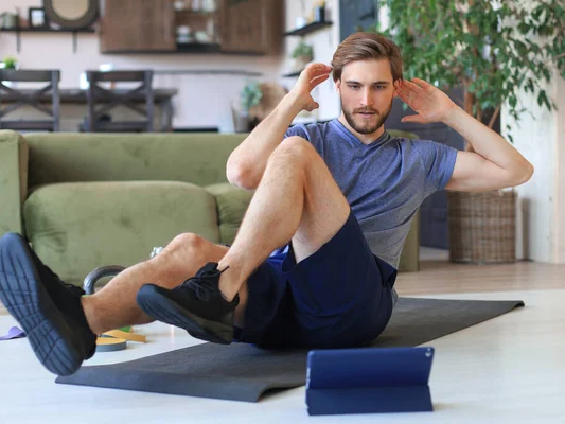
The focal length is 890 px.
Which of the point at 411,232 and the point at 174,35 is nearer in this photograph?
the point at 411,232

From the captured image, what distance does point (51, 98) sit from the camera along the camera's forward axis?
6.24 m

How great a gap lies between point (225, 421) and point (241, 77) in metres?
7.83

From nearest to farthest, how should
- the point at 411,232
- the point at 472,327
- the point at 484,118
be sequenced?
1. the point at 472,327
2. the point at 411,232
3. the point at 484,118

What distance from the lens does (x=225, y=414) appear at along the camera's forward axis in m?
1.58

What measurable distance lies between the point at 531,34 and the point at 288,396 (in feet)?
11.8

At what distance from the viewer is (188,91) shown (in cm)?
902

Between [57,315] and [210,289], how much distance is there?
0.89ft

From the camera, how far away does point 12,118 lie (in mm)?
6638

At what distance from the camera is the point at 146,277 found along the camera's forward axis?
177 cm

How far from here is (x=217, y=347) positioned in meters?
2.25

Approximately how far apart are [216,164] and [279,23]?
5121 millimetres

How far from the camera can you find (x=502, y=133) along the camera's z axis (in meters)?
5.07

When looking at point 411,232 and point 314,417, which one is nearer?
point 314,417

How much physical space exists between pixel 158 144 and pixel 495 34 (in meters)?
1.77

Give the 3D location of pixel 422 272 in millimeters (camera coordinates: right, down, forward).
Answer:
(678, 295, 4332)

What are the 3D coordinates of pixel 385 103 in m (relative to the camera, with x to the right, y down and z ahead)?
(0.24, -0.25, 2.07)

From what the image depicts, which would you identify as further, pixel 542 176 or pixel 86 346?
pixel 542 176

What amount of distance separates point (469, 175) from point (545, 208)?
276 centimetres

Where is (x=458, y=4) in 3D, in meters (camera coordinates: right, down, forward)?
(0.96, -1.13, 4.86)

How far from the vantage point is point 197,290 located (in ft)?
5.28

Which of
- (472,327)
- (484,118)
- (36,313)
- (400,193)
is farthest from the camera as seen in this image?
(484,118)

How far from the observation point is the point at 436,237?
231 inches
